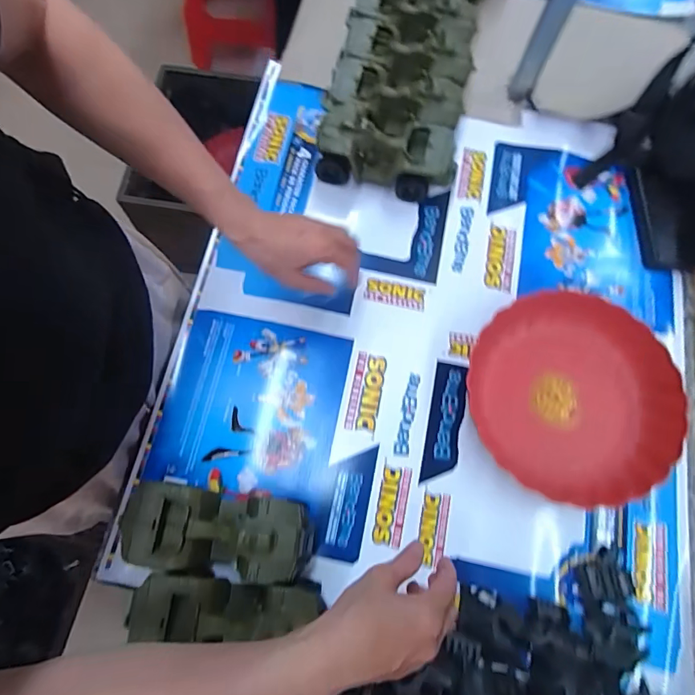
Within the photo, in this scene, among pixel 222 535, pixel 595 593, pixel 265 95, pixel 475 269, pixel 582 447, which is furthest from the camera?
pixel 265 95

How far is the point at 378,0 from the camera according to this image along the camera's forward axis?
0.673 meters

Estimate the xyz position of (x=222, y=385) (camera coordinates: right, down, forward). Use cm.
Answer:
(-15.3, 4.7, 53.6)

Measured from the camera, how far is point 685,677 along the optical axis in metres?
0.454

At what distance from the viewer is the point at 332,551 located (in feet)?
1.587

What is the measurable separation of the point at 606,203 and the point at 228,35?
140.7 cm

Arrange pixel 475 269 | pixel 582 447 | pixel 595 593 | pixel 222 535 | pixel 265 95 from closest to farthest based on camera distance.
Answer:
pixel 222 535 → pixel 595 593 → pixel 582 447 → pixel 475 269 → pixel 265 95

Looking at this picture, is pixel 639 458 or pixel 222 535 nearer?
pixel 222 535

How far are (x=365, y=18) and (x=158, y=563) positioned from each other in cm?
74.2

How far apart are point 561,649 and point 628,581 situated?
112 mm

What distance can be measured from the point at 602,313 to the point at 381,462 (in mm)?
319

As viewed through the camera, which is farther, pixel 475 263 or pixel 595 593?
pixel 475 263

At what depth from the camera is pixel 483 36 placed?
81.3 cm

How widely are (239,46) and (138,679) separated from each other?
1.773 metres

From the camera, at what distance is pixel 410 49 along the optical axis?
25.30 inches

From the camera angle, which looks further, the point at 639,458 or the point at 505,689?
the point at 639,458

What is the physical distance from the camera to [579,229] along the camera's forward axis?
63.7 cm

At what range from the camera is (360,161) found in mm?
597

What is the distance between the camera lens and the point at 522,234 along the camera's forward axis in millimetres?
633

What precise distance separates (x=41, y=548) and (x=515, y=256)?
102.7 centimetres

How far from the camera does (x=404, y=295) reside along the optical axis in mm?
589

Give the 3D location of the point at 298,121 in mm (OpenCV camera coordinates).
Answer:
(-73, -331, 667)

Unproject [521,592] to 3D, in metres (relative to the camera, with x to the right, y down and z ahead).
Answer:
(0.188, 0.266, 0.484)
